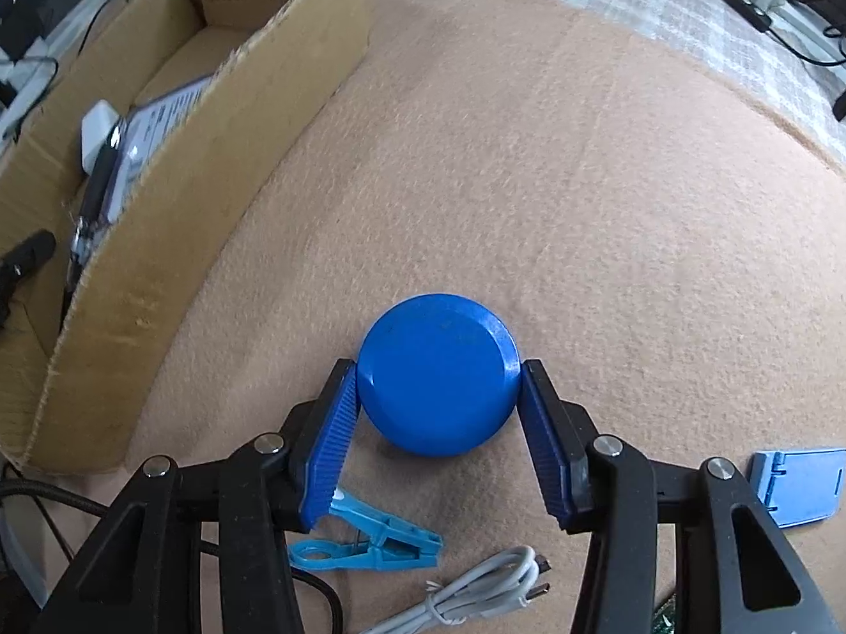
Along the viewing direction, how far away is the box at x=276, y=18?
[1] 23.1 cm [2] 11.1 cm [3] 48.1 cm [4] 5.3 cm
[2]

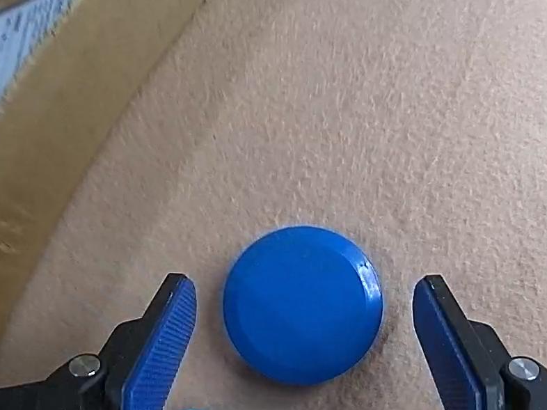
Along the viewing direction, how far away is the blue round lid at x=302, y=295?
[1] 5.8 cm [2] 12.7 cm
[2]

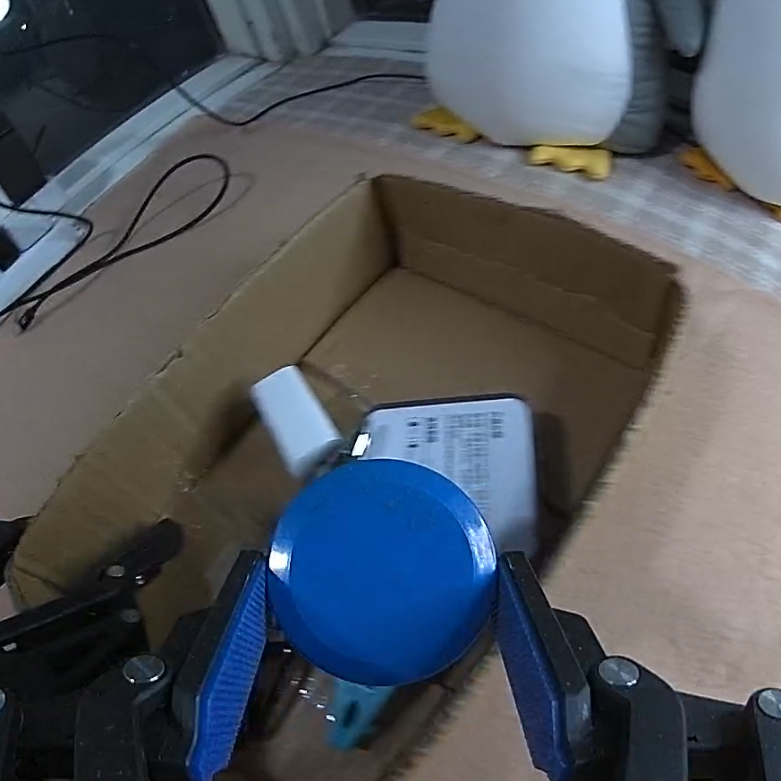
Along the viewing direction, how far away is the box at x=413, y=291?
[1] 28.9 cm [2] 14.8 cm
[1]

